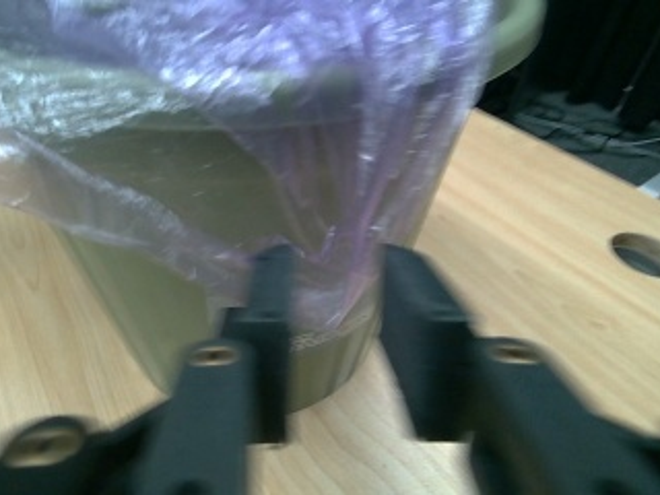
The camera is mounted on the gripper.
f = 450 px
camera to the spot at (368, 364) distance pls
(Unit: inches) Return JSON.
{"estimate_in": 10.7}
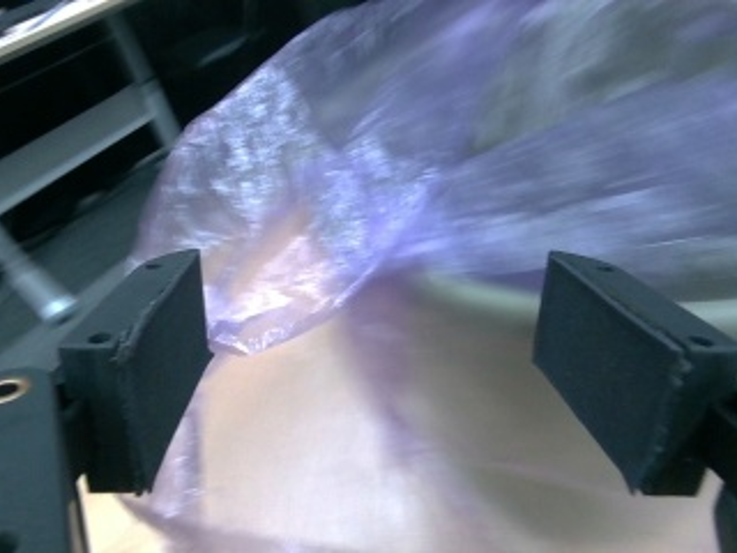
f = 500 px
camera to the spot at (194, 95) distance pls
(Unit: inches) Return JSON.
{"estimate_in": 77.9}
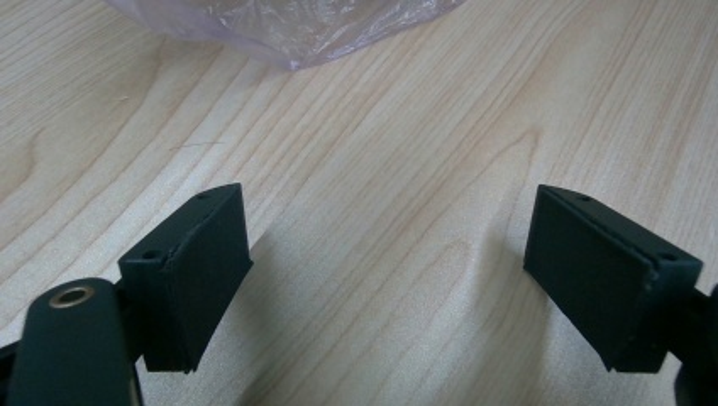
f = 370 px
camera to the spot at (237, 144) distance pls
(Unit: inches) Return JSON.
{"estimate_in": 4.7}
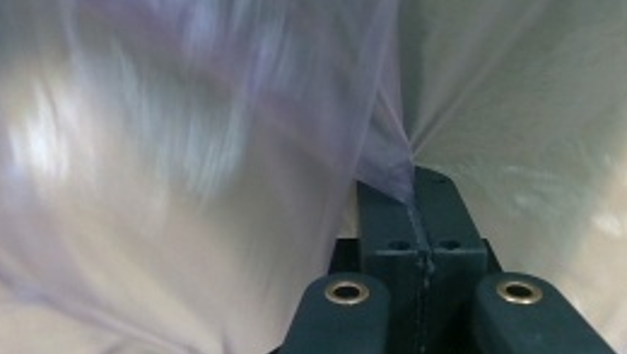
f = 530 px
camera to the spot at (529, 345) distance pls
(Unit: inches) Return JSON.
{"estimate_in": 2.4}
